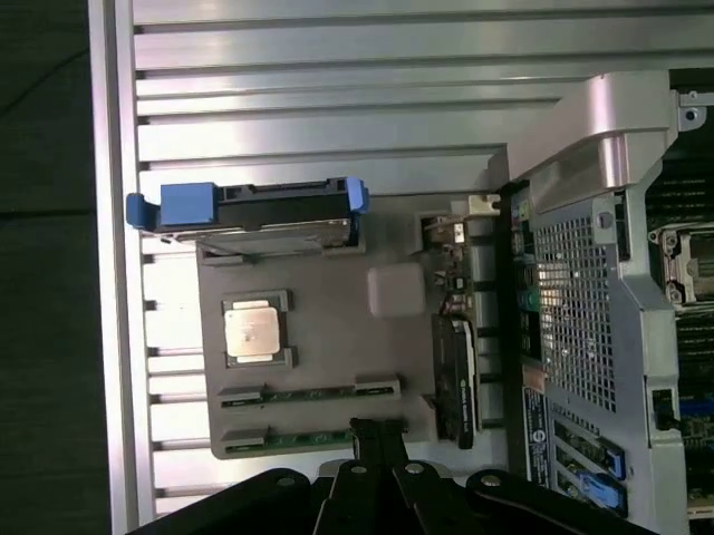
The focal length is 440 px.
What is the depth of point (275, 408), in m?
0.365
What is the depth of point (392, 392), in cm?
34.8
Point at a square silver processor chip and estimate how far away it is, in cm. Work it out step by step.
Pixel: (251, 326)
Opposite edges: (250, 302), (254, 361)
Apparent size = √((254 - 250)² + (361 - 302)²) = 59 px
True size ≈ 4.8 cm
Depth = focal length · true size / apparent size = 440 · 4.8 / 59 = 35.8 cm
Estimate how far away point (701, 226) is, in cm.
36.6
